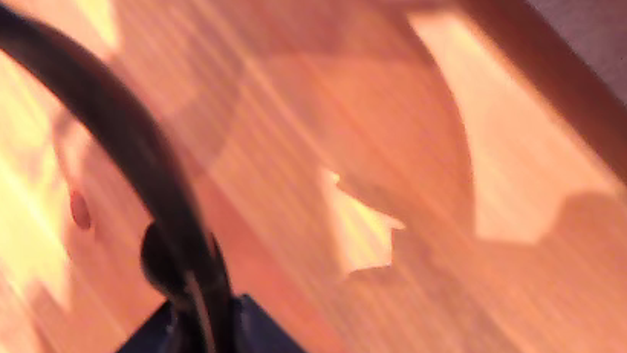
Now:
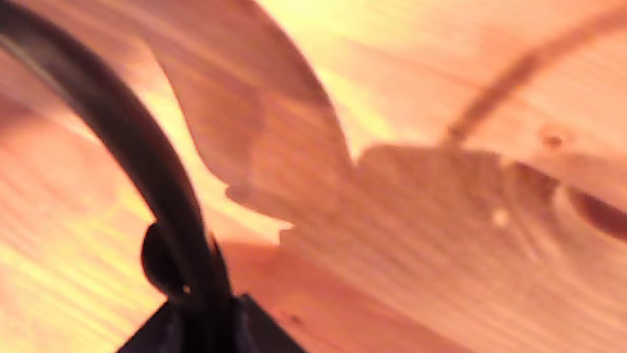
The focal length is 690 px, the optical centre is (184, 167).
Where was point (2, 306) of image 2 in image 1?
[113, 268]
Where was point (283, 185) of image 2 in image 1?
[371, 314]
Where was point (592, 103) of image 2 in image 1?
out of view
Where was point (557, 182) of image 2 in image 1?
out of view
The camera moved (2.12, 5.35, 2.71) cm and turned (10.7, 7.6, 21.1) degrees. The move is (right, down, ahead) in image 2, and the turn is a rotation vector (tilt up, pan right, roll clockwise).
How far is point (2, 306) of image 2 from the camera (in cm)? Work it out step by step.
Match in image 1: (113, 268)
Lens distortion: small
Without the rotation = (113, 268) rotated by (-10.7, -7.6, -21.1) degrees = (84, 444)
Parallax in y = 444 - 306 = 138 px
Pixels from centre = 444 - 167 = 277 px
Depth = (focal length · move down - pixels from centre · move ahead) / parallax = (690 · 5.35 - 277 · 2.71) / 138 = (3691.5 - 750.67) / 138 = 2940.83 / 138 = 21.3 cm
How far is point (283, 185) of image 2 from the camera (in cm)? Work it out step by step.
Match in image 1: (371, 314)
Lens distortion: small
Without the rotation = (371, 314) rotated by (-10.7, -7.6, -21.1) degrees = (348, 382)
Parallax in y = 382 - 185 = 197 px
Pixels from centre = 382 - 167 = 215 px
Depth = (focal length · move down - pixels from centre · move ahead) / parallax = (690 · 5.35 - 215 · 2.71) / 197 = (3691.5 - 582.65) / 197 = 3108.85 / 197 = 15.8 cm
